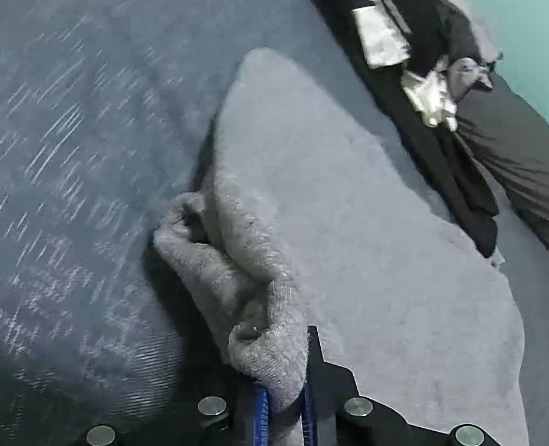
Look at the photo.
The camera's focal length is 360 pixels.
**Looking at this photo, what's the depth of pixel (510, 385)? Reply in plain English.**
By my estimate, pixel (510, 385) is 315 millimeters from the camera.

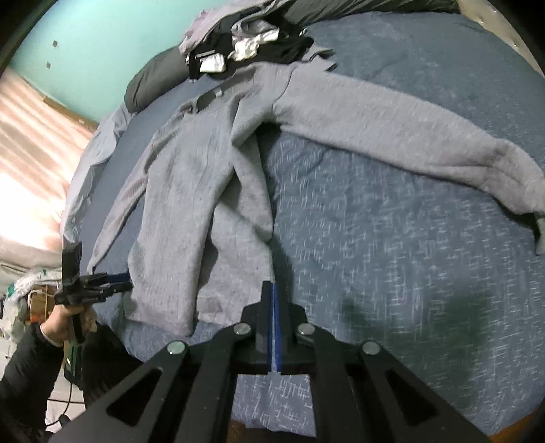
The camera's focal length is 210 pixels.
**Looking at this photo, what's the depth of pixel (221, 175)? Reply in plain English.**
By my estimate, pixel (221, 175) is 325 millimeters from the camera.

